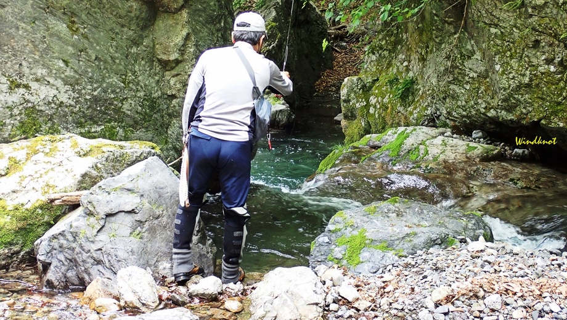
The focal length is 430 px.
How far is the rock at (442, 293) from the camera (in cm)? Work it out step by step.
Endpoints: (430, 294), (453, 294)
Actual size ≈ 16.1 cm
Size in the image = 453 - 430 = 23 px
Depth = focal length * actual size / size in the image = 430 * 16.1 / 23 = 301.0 cm
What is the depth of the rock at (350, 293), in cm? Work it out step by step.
Endpoints: (340, 285), (357, 300)
Actual size ≈ 17.2 cm
Size in the image = sqrt((357 - 340)^2 + (300 - 285)^2) = 23 px
Depth = focal length * actual size / size in the image = 430 * 17.2 / 23 = 321.6 cm
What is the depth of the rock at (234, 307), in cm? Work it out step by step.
Endpoints: (223, 306), (243, 306)
Actual size ≈ 15.1 cm
Size in the image = 243 - 223 = 20 px
Depth = focal length * actual size / size in the image = 430 * 15.1 / 20 = 324.6 cm
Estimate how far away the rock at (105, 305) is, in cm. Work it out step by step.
Endpoints: (91, 308), (119, 304)
Actual size ≈ 21.1 cm
Size in the image = sqrt((119 - 91)^2 + (308 - 304)^2) = 28 px
Depth = focal length * actual size / size in the image = 430 * 21.1 / 28 = 324.0 cm
